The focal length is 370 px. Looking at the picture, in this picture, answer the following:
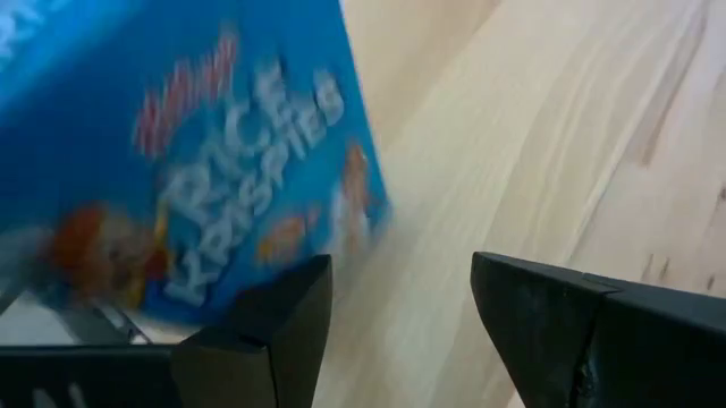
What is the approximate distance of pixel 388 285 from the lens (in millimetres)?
141

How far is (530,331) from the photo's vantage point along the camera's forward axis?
0.07 metres

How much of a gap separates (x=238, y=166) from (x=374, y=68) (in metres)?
0.14

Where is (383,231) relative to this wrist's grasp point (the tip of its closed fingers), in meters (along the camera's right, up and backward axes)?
(-0.003, 0.009, -0.042)

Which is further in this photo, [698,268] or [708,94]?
[708,94]

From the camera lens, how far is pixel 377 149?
0.17 m

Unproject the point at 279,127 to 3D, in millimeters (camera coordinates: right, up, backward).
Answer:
(-19, 17, -80)

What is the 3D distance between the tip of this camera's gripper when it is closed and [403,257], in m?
0.04

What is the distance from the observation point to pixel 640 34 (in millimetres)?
174

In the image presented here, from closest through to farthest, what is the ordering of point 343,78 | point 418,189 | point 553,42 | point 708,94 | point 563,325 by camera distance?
point 563,325, point 343,78, point 418,189, point 553,42, point 708,94

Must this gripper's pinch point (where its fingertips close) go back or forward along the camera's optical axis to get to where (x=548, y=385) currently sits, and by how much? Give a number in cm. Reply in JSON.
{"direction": "back", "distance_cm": 4.0}

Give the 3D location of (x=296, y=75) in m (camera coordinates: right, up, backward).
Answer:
(-0.015, 0.028, -0.078)

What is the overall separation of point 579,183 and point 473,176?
41 millimetres

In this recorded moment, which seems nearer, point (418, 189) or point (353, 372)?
point (353, 372)

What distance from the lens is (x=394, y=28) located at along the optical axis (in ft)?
0.68

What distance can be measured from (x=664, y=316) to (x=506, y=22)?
190mm

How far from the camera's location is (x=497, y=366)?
4.80 inches

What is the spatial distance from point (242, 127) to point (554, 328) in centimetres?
7.0

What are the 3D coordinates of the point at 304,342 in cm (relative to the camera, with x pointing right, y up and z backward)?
(-1.3, -2.8, -7.7)

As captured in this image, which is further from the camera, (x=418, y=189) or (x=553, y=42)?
(x=553, y=42)

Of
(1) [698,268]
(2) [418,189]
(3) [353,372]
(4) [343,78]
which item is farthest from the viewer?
(1) [698,268]

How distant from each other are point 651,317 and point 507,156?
0.12m

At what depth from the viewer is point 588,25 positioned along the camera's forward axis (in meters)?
0.18

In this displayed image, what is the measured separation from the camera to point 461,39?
0.19 meters

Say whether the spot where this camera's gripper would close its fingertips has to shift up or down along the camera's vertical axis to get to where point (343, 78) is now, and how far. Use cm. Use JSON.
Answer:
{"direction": "up", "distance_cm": 5.1}

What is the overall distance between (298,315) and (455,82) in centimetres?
14.8

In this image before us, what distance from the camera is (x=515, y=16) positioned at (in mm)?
194
